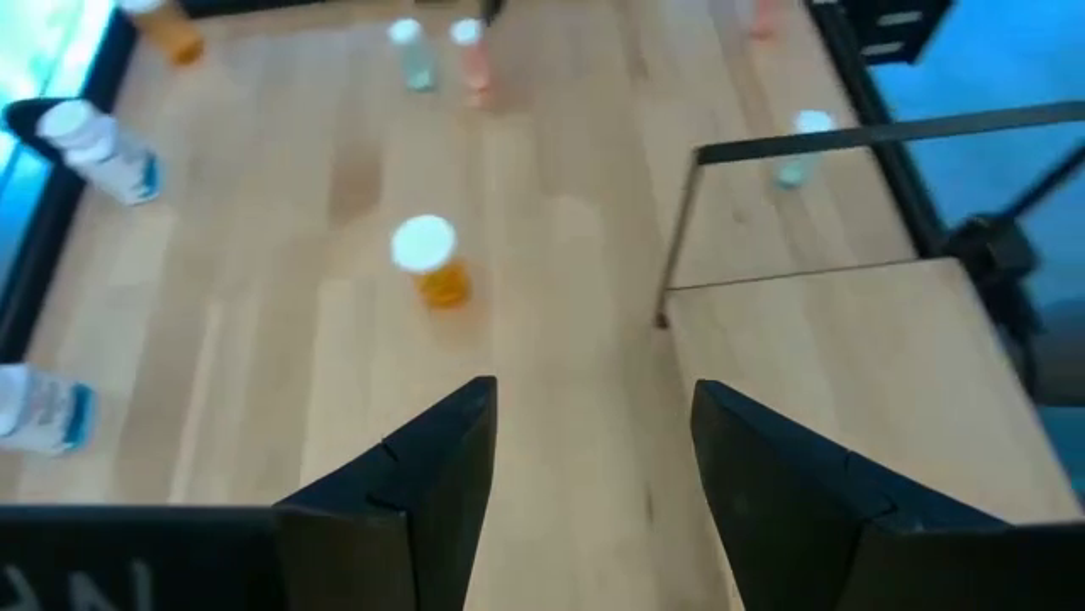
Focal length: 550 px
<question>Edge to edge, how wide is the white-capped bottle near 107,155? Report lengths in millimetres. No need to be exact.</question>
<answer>51</answer>
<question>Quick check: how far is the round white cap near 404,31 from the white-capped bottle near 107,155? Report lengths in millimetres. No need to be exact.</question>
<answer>271</answer>
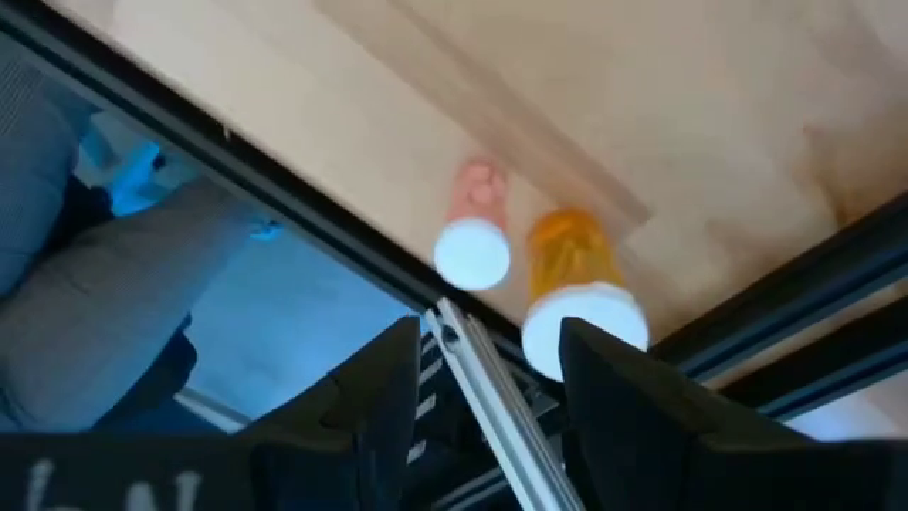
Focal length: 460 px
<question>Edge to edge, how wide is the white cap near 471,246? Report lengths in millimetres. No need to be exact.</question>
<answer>25</answer>
